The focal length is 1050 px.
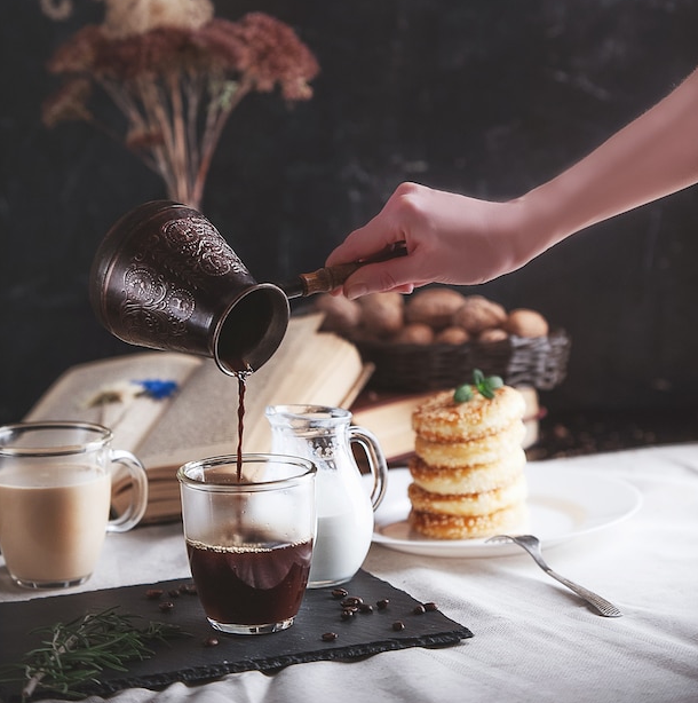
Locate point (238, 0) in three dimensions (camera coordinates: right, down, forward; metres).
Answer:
(-0.34, -1.07, 3.21)

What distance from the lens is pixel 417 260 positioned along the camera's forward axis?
151 centimetres

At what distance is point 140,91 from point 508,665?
209cm

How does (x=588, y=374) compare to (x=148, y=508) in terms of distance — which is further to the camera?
(x=588, y=374)

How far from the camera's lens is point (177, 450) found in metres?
2.02

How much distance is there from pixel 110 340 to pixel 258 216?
62cm

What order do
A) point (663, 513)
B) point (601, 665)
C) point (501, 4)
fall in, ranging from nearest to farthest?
1. point (601, 665)
2. point (663, 513)
3. point (501, 4)

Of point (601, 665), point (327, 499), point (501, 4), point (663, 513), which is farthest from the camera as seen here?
point (501, 4)

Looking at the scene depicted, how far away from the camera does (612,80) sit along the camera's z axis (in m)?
3.27

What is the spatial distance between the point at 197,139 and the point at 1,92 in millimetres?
603

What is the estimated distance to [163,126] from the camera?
9.16ft

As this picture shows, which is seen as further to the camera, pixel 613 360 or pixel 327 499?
pixel 613 360

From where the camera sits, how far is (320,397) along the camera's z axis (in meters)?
2.15

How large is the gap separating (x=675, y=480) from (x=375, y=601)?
2.98 feet

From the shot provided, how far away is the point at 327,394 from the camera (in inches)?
85.6

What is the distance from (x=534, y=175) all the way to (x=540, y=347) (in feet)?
3.16

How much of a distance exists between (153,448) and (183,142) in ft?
3.94

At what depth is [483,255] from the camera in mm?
1519

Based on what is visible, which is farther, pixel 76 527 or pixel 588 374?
pixel 588 374

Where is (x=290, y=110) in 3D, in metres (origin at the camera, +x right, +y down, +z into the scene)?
(-0.18, -0.75, 3.28)

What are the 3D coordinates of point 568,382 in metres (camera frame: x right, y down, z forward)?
(0.71, 0.10, 3.42)

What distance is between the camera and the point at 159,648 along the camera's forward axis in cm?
130

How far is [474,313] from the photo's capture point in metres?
2.61
